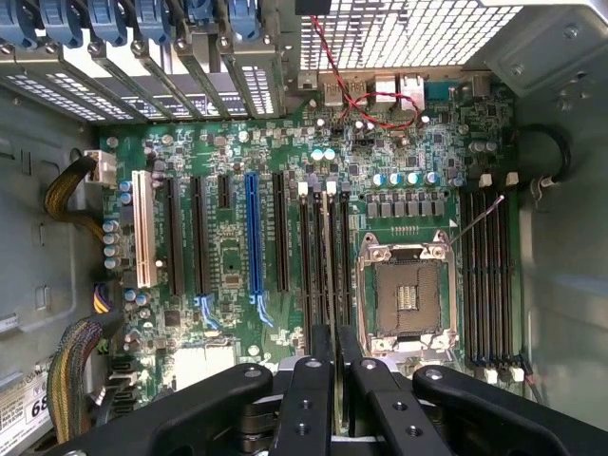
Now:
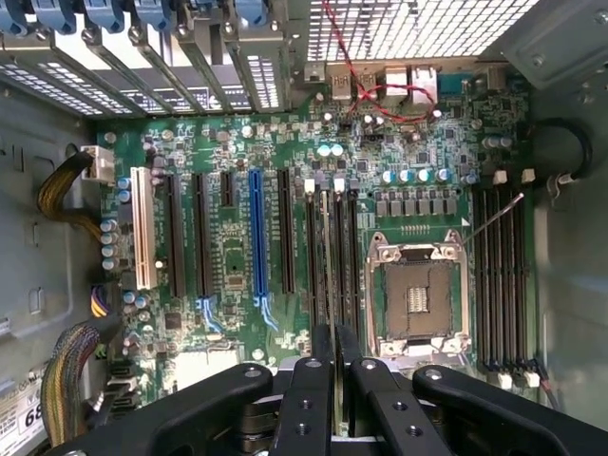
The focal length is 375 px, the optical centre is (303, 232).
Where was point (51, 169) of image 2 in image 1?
[57, 173]
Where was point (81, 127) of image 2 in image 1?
[84, 132]
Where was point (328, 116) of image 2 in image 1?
[320, 122]
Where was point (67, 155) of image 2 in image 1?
[72, 159]
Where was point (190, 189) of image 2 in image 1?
[189, 191]
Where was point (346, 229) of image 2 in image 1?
[338, 230]
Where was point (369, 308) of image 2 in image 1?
[360, 305]
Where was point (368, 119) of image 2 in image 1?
[359, 124]
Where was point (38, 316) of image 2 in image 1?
[44, 312]
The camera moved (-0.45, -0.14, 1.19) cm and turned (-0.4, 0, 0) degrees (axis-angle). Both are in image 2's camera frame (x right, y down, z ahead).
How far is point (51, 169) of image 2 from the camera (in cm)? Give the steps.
In image 1: (57, 173)
Lens distortion: small
Corrected for the turn = (57, 173) rotated by (0.4, 0, 0) degrees = (57, 170)
Parallax in x = 57 − 51 = 6 px, too small to triangulate
Depth by eye ≈ 23.5 cm
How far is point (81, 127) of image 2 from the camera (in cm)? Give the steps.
In image 1: (84, 132)
Lens distortion: small
Corrected for the turn = (84, 132) rotated by (0.4, 0, 0) degrees = (84, 129)
Parallax in x = 84 − 81 = 3 px, too small to triangulate
Depth by eye ≈ 26.7 cm
